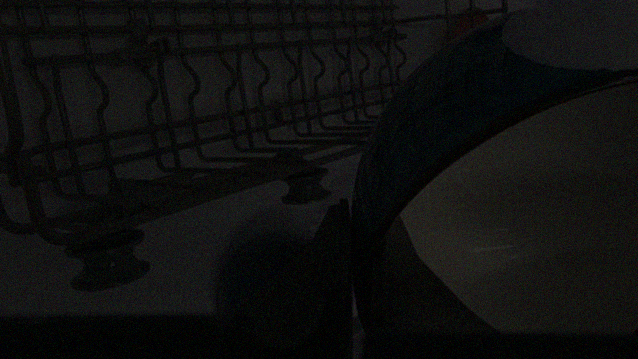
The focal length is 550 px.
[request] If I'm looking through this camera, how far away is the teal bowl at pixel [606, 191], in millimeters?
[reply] about 170 millimetres
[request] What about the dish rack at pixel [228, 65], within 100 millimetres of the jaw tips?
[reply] no
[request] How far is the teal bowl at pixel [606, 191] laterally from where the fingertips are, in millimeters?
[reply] 72 millimetres right
